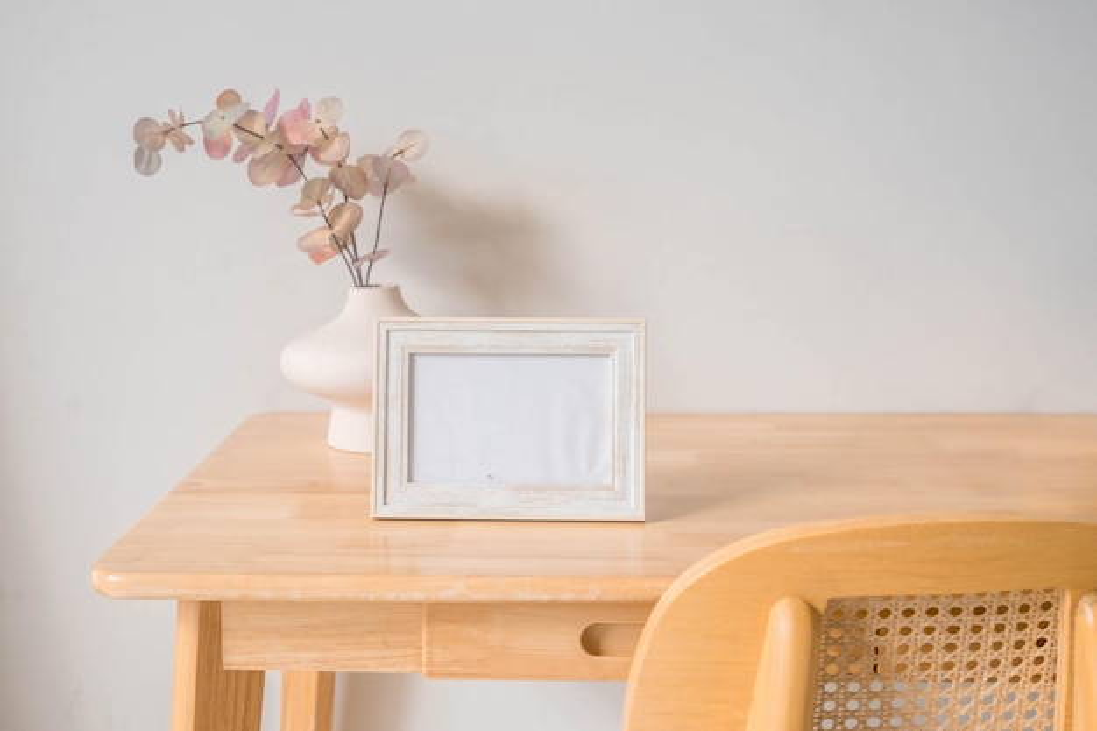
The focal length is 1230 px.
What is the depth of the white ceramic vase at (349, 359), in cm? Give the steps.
Opposite edges: (384, 284), (332, 447)
Actual size ≈ 18.6 cm
Apparent size = √((384 − 332)² + (447 − 284)²) = 171 px
Distance = focal length × actual size / apparent size = 1230 × 18.6 / 171 = 133.8 cm
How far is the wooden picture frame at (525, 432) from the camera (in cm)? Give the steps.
Opposite edges: (372, 420), (646, 420)
Actual size ≈ 24.8 cm
Apparent size = 646 − 372 = 274 px
Distance = focal length × actual size / apparent size = 1230 × 24.8 / 274 = 111.3 cm
